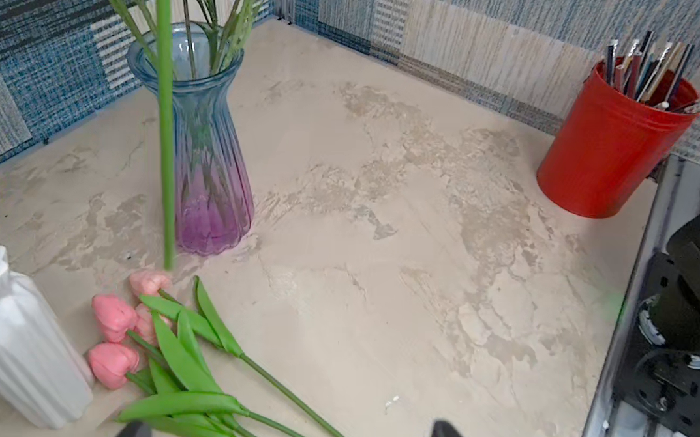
Judge whether the spot at (x=54, y=230) lies more than 12 inches away from the camera. Return JSON.
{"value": true}
How much more remote from the camera is the spot at (x=529, y=101) than the spot at (x=642, y=249) in inches? Return JSON.
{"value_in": 7.5}
Is the spot at (x=531, y=231) more remote from the camera than the spot at (x=168, y=88)? Return JSON.
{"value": true}
Seen from the camera, which is farther off, the spot at (x=440, y=402) or the spot at (x=372, y=71)? Return JSON.
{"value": "spot at (x=372, y=71)"}
How far from the spot at (x=529, y=101) is the spot at (x=440, y=402) in inches? Return JSON.
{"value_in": 20.9}
